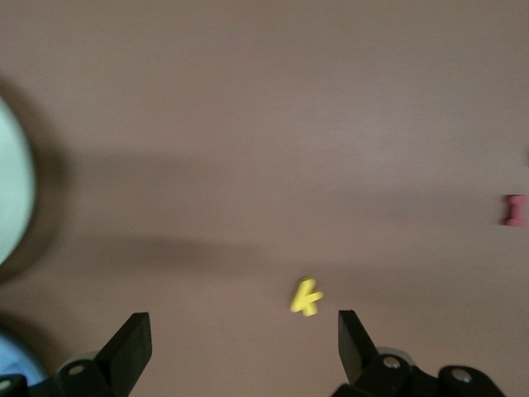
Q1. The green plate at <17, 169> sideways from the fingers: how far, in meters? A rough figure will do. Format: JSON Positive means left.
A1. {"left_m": 0.19}

